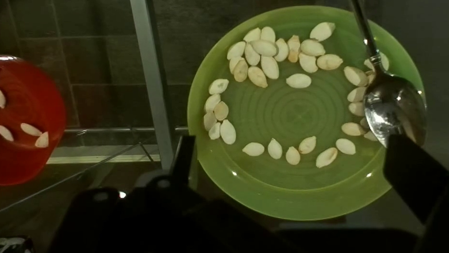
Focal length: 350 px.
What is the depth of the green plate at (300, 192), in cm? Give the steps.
Physical span ≈ 18.2 cm
Opposite edges: (263, 13), (301, 220)
Span in pixels = √((301 − 263)² + (220 − 13)²) = 210 px
Distance from the camera = focal length × physical span ÷ span in pixels = 350 × 18.2 ÷ 210 = 30.3 cm
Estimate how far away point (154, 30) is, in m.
0.320
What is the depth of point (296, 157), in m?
0.308
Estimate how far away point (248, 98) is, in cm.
29.6
